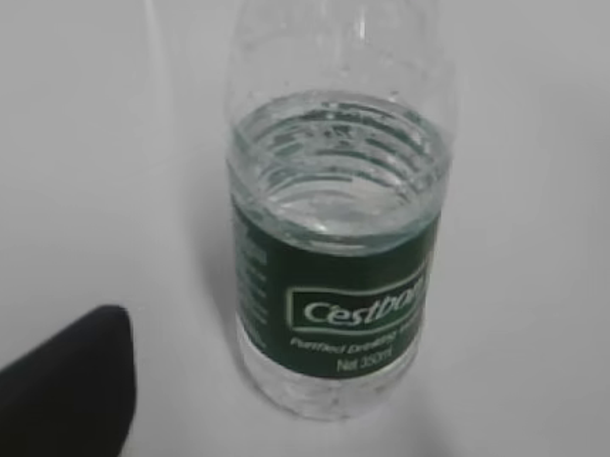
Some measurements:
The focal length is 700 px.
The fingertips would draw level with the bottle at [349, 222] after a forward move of 1.9 inches.
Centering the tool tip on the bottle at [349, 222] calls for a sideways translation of 0.5 inches left.
